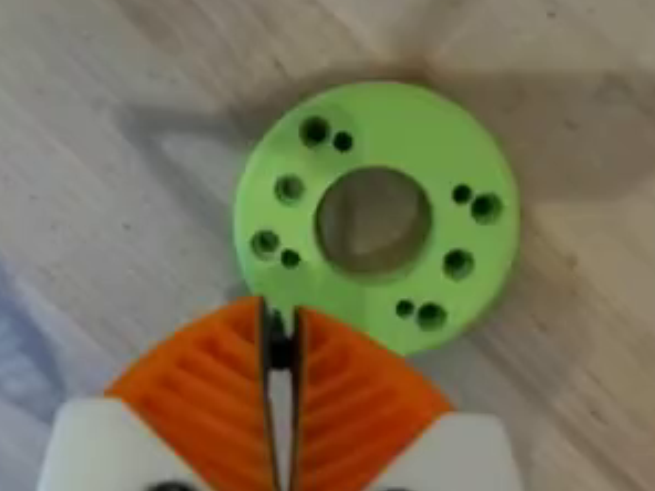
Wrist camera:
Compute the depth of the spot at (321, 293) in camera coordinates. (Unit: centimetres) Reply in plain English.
The distance between the lens and the spot at (321, 293) is 25.8 centimetres.
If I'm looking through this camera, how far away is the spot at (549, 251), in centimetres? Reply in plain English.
The spot at (549, 251) is at a depth of 27.5 centimetres.
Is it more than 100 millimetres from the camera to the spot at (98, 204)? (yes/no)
yes
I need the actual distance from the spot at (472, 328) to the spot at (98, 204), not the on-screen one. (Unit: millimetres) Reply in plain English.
The actual distance between the spot at (472, 328) and the spot at (98, 204) is close to 134 millimetres.
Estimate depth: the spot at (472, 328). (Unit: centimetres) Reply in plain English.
The camera is separated from the spot at (472, 328) by 28.0 centimetres.
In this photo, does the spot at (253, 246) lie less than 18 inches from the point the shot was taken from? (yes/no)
yes
